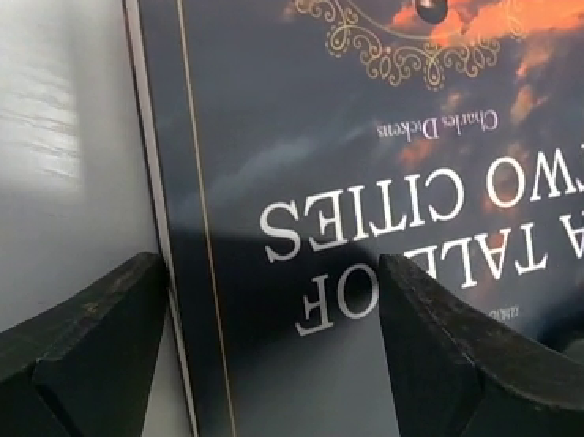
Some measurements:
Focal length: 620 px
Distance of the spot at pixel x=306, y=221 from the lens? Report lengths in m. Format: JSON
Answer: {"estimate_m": 0.137}
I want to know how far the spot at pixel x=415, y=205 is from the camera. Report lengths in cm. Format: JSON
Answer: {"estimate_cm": 15.1}
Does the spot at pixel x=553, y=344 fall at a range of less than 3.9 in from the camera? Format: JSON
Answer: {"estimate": false}
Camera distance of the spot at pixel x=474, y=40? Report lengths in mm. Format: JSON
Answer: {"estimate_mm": 157}
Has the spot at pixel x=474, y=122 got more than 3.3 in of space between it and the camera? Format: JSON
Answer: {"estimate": true}
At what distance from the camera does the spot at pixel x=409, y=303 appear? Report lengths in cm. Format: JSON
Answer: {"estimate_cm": 11.2}
